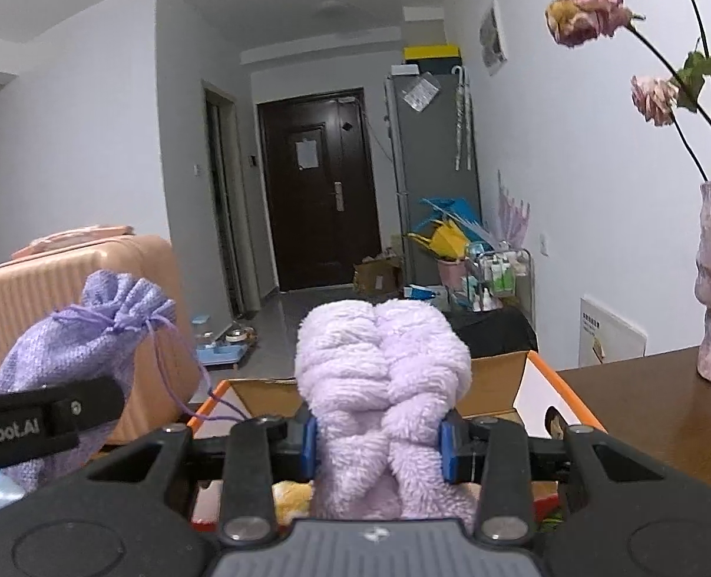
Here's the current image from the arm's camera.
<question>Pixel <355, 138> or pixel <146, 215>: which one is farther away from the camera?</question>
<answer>Pixel <355, 138></answer>
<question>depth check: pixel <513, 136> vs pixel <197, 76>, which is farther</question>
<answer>Pixel <197, 76></answer>
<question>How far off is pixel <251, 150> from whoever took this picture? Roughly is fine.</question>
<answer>Roughly 443 cm</answer>
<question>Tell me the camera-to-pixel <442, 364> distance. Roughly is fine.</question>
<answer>Roughly 13 cm</answer>
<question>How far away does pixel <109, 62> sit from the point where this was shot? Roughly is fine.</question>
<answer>Roughly 235 cm</answer>
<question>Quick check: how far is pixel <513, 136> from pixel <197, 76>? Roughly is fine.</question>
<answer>Roughly 251 cm</answer>
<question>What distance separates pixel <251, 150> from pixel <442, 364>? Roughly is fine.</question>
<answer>Roughly 469 cm</answer>
